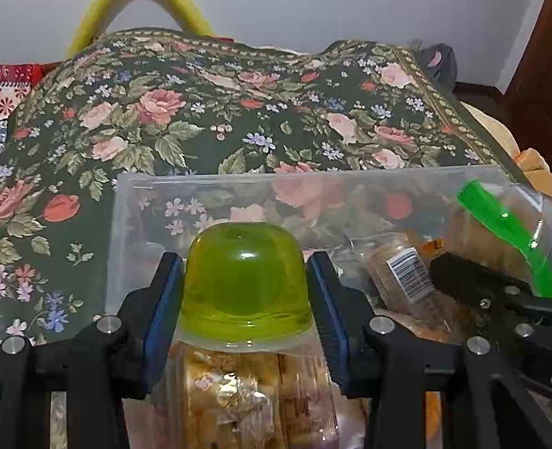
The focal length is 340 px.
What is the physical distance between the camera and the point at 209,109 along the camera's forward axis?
290 millimetres

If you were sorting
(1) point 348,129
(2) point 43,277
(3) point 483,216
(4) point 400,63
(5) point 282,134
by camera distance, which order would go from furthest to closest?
1. (4) point 400,63
2. (1) point 348,129
3. (5) point 282,134
4. (2) point 43,277
5. (3) point 483,216

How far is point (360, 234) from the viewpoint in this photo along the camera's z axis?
24.0 cm

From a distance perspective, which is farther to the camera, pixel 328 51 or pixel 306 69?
pixel 328 51

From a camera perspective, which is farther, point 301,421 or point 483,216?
point 301,421

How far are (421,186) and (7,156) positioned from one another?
1.246 feet

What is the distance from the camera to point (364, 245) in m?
0.238

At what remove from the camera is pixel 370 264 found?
0.208 metres

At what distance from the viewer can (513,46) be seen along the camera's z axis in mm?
1503

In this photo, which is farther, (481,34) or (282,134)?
(481,34)

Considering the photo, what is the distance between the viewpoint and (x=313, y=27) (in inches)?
48.40

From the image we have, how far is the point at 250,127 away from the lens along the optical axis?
28.7cm

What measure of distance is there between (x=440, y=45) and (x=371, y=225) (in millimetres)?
1475

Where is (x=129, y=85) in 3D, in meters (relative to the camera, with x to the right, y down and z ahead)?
(-0.158, -0.147, 0.313)

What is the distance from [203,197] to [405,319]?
127 mm

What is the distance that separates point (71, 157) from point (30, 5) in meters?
1.169

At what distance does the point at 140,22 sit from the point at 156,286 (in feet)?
4.240

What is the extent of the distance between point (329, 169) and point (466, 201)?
0.185 m

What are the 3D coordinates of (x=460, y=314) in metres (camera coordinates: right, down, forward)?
(0.110, 0.057, 0.174)

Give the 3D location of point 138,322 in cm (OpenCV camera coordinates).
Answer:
(-3.5, 2.7, 8.0)

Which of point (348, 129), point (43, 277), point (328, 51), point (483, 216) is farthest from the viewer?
point (328, 51)

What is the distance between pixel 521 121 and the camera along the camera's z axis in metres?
1.612

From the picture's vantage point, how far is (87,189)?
22.2cm
